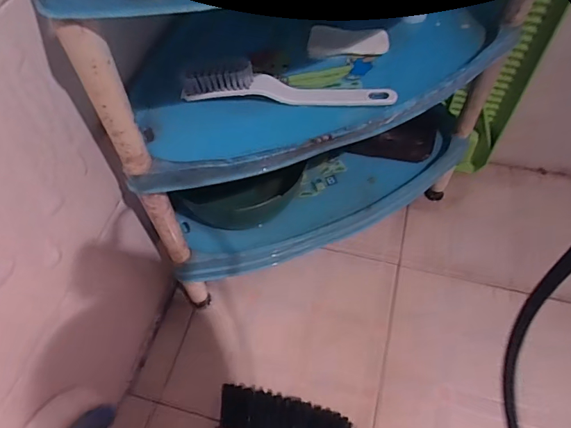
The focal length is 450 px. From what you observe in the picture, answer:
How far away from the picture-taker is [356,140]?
1.556 feet

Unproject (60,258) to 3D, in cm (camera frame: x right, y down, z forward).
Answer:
(-22.6, 4.4, 44.8)

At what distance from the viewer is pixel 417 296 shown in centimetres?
69.6

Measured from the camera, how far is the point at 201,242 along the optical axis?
0.63m

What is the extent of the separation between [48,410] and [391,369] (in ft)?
1.42

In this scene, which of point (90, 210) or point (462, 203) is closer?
point (90, 210)

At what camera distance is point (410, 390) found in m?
0.61

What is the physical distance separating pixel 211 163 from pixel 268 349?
1.164ft

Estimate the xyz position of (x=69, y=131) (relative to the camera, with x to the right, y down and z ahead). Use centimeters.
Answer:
(-20.0, -7.6, 41.3)

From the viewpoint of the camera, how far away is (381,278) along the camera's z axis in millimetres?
729

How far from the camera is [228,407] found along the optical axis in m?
0.60

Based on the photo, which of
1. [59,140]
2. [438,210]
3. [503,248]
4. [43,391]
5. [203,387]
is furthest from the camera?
[438,210]

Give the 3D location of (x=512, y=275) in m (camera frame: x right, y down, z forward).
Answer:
(0.356, 0.096, 0.700)

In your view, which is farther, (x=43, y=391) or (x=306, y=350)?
(x=306, y=350)

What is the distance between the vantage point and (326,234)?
0.63m

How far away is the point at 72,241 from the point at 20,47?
0.20 metres

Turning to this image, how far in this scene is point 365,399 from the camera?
62.6 cm

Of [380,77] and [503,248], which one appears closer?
[380,77]

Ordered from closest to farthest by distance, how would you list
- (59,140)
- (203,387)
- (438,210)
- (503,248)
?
(59,140), (203,387), (503,248), (438,210)

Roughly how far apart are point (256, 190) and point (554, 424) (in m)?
0.52

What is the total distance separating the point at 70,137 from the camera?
41.6cm

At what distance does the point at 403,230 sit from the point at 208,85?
1.460ft

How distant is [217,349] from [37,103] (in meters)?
0.44
